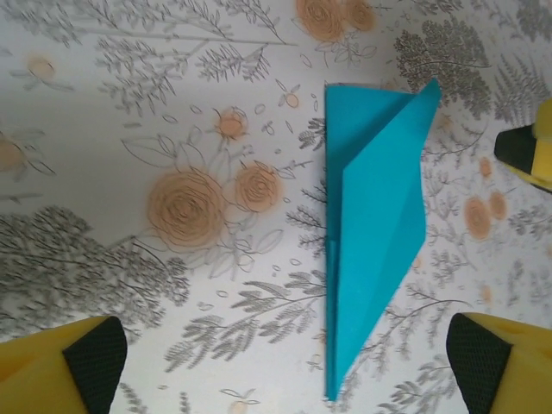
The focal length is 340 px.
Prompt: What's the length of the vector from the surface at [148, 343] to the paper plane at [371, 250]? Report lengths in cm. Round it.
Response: Close to 14cm.

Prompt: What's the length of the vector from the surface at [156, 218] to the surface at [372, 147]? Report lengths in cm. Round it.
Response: Close to 14cm.

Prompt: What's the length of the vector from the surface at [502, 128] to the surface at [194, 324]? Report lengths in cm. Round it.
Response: Close to 36cm.

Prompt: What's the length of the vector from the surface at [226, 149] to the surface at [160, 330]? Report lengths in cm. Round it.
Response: Close to 10cm.

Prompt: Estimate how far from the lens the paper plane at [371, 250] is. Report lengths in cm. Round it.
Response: I'd estimate 21cm.

